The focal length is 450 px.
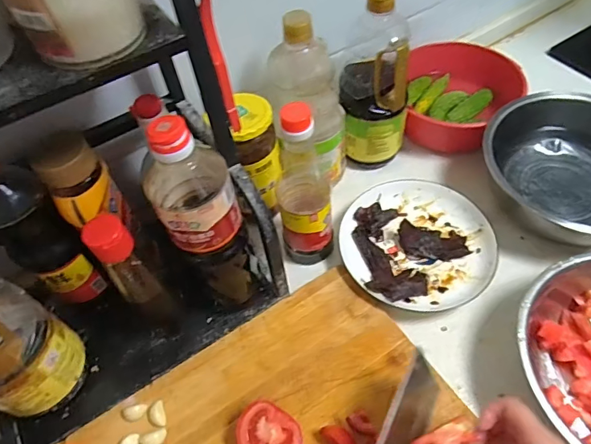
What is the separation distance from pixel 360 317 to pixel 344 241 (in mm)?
110

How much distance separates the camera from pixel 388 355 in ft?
1.698

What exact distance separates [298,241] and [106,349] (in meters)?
0.269

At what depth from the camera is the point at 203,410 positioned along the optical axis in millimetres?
499

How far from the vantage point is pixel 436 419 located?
48.2 cm

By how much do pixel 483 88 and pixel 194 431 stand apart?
2.197 ft

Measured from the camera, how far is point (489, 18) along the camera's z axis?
0.835 metres

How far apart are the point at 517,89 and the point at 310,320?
1.612ft

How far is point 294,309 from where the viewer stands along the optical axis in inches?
21.88

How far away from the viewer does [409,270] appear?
0.585 meters

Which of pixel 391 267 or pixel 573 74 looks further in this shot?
pixel 573 74

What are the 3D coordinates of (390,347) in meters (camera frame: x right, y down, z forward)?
(0.112, 0.148, 0.522)

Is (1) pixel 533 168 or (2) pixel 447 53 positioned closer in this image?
(1) pixel 533 168

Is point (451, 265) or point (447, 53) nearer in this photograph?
point (451, 265)

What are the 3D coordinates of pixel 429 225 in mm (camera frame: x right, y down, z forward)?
(190, 5, 623)

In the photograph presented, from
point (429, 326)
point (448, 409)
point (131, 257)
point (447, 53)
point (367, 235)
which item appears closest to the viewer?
point (131, 257)

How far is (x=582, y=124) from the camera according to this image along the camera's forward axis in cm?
65.3

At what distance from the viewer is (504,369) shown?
51.6cm

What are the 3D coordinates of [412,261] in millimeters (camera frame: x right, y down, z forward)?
(157, 53, 594)

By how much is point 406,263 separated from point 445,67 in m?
0.407

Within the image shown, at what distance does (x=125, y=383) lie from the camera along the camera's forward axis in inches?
21.07

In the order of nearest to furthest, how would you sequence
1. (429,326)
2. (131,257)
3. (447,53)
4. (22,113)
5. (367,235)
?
(22,113)
(131,257)
(429,326)
(367,235)
(447,53)

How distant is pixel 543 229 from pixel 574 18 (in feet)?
1.824
